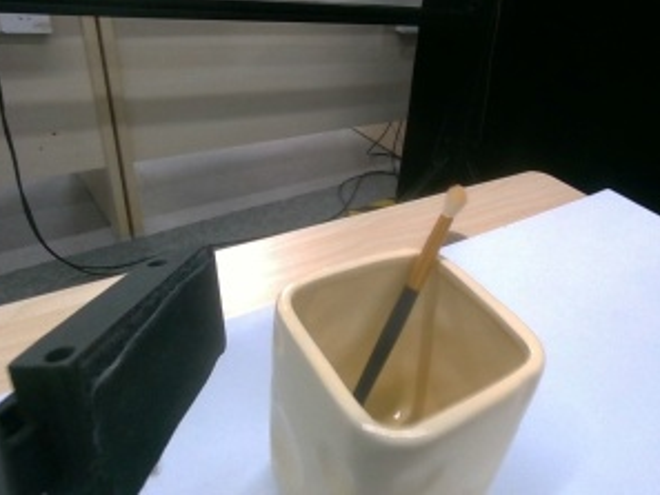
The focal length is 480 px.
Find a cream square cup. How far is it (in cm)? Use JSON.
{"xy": [423, 445], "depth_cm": 13.6}
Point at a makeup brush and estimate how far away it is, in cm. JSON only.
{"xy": [456, 198], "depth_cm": 20.8}
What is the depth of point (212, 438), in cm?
23.9
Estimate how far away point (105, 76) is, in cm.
113.3
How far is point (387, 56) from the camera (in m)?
1.659
